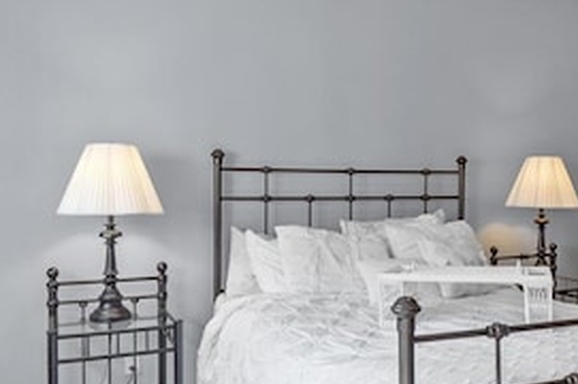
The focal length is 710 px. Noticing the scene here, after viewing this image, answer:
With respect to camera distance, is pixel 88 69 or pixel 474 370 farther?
pixel 88 69

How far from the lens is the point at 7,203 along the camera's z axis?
3664 millimetres

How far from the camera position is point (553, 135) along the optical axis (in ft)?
15.7

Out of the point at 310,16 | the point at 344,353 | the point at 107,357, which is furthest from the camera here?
the point at 310,16

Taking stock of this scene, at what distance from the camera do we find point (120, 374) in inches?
151

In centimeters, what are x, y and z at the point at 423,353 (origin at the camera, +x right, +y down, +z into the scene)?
(45, 53, 232)

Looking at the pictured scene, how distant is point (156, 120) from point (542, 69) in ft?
8.67

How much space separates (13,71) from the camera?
12.0ft

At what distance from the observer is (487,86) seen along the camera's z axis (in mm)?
4575

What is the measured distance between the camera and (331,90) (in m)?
4.19

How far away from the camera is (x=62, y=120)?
12.2ft

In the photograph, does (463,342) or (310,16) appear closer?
(463,342)

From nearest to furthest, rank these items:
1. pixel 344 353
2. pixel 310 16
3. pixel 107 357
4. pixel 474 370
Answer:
pixel 474 370, pixel 344 353, pixel 107 357, pixel 310 16

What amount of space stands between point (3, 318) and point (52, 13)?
1.50 meters

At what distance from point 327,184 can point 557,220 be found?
1.80 m

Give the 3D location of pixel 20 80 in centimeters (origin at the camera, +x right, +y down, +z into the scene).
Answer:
(-127, -55, 367)

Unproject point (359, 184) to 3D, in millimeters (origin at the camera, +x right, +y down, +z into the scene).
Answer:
(433, -47, 4248)

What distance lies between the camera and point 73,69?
3.74m

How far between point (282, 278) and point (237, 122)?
3.19 feet

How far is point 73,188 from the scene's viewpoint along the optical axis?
3320 mm

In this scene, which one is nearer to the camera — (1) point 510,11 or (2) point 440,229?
(2) point 440,229

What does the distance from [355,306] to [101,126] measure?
1.60 meters

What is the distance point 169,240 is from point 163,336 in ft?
1.99
